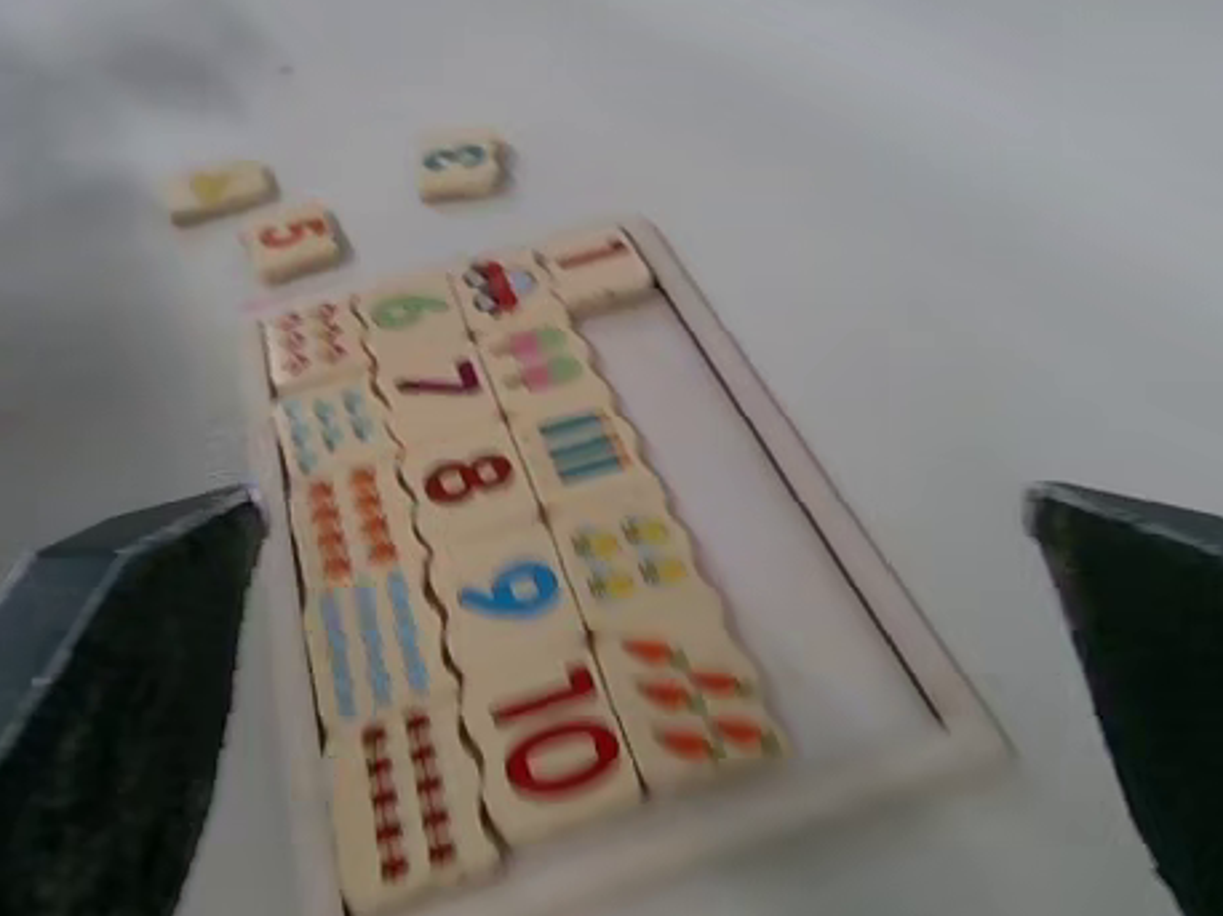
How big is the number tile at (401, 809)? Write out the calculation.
True size ≈ 2.7 cm
Endpoints: (334, 827), (479, 790)
Size in the image = sqrt((479 - 334)^2 + (827 - 790)^2) = 150 px
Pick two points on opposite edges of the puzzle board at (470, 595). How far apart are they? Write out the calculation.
True size ≈ 12.9 cm
Endpoints: (271, 665), (820, 473)
Size in the image = sqrt((820 - 271)^2 + (665 - 473)^2) = 582 px
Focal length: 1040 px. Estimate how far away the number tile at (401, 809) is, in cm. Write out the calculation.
Depth = focal length * true size / size in the image = 1040 * 2.7 / 150 = 18.7 cm
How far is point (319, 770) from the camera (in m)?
0.197
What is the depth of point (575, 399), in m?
0.263
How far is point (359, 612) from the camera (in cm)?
22.1
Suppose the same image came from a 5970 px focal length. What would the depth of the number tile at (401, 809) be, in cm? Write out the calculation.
Depth = focal length * true size / size in the image = 5970 * 2.7 / 150 = 107.5 cm
